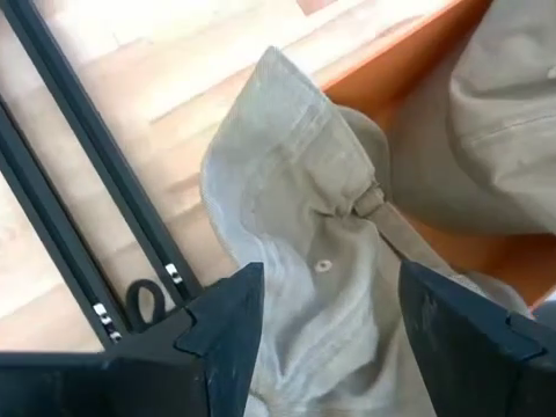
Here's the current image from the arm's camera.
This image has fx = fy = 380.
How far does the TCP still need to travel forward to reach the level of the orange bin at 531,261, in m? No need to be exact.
0.16

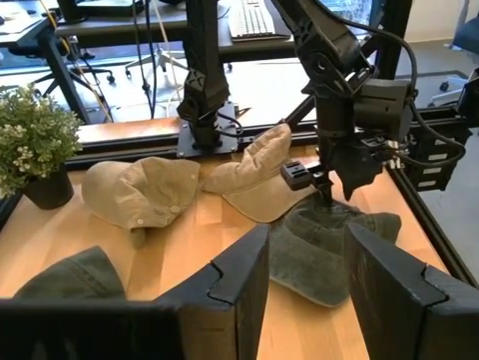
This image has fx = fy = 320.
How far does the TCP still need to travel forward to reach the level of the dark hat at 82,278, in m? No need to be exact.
0.27

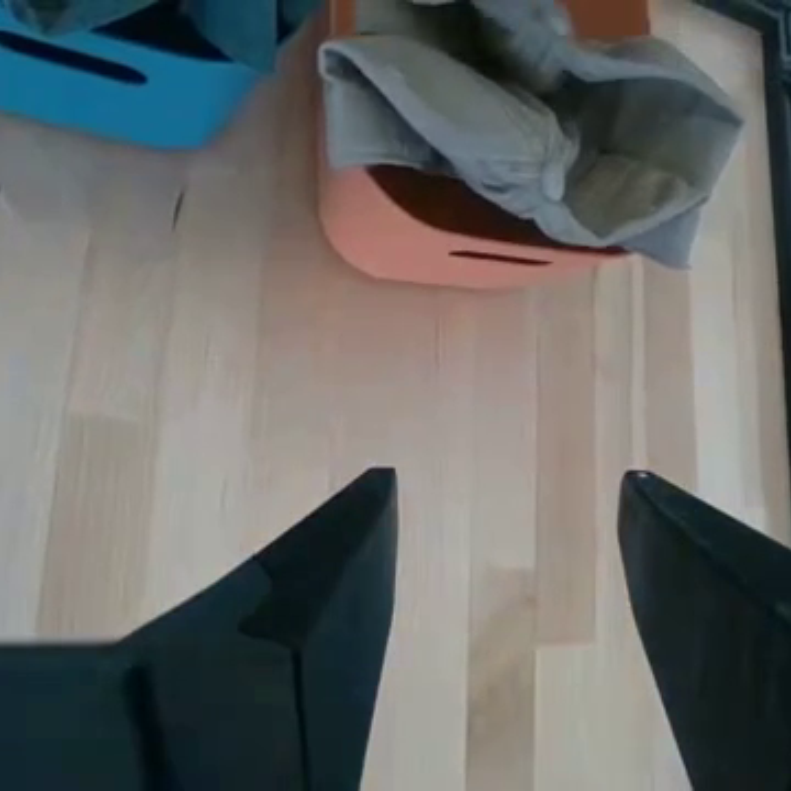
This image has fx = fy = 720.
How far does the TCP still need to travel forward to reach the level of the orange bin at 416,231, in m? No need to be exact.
0.26

